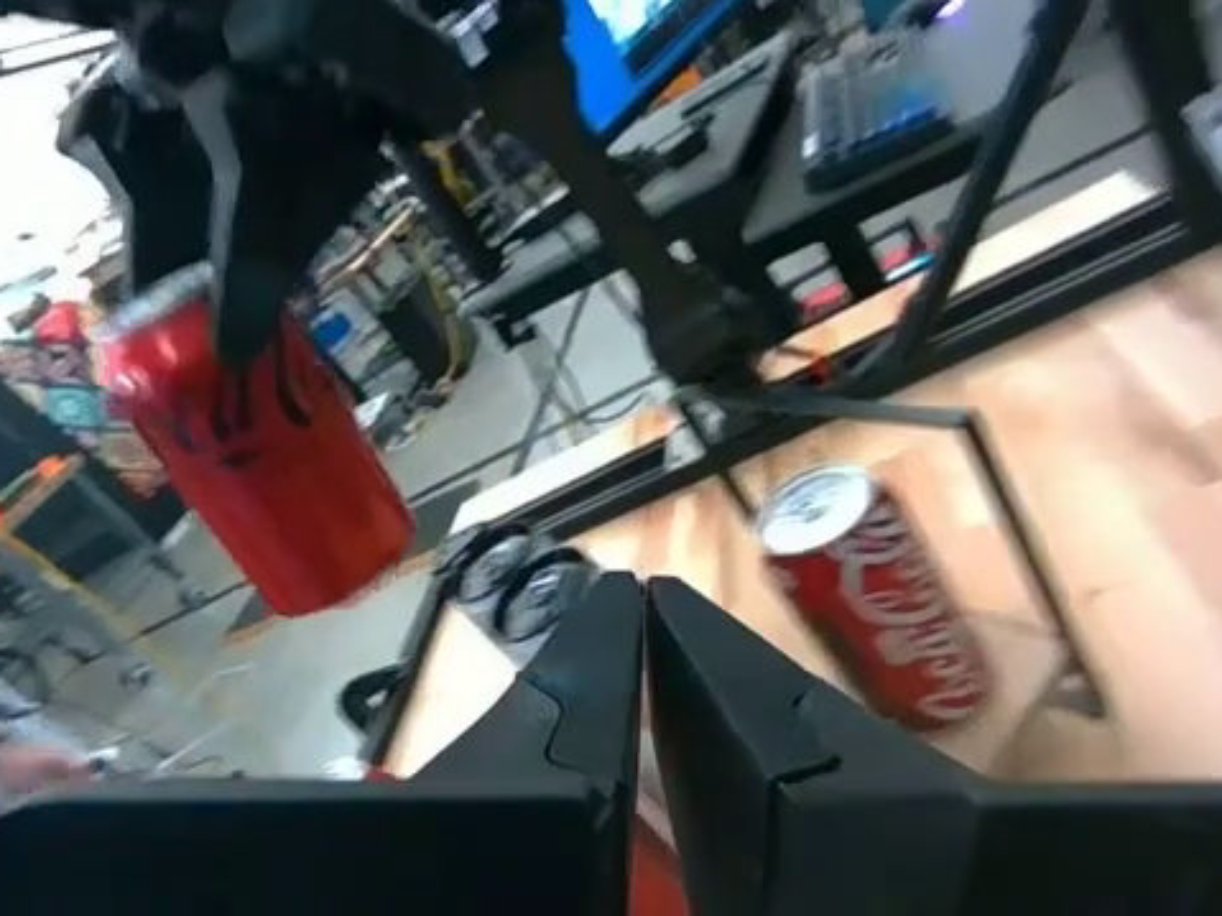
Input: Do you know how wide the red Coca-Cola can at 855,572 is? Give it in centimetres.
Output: ~5.3 centimeters
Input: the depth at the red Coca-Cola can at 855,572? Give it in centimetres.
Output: ~32.7 centimeters
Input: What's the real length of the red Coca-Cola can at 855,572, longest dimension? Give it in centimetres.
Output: ~12.8 centimeters
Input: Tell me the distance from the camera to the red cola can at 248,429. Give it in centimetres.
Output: ~26.2 centimeters
